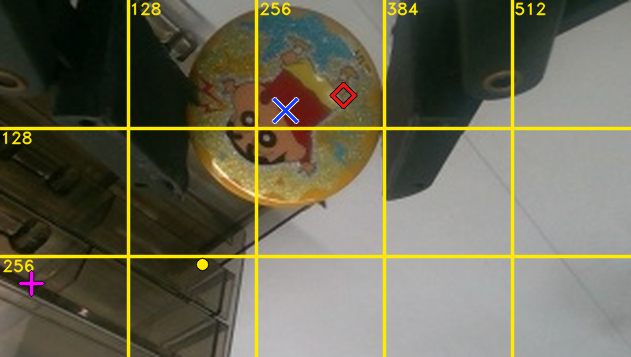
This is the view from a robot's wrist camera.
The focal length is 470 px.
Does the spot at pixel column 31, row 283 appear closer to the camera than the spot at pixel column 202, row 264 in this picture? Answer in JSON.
{"value": true}

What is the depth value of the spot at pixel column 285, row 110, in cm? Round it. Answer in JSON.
{"value_cm": 8}

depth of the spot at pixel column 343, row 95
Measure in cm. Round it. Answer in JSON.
{"value_cm": 8}

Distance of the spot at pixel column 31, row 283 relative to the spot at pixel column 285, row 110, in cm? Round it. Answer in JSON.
{"value_cm": 14}

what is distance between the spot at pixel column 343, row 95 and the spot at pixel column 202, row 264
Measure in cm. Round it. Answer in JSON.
{"value_cm": 18}

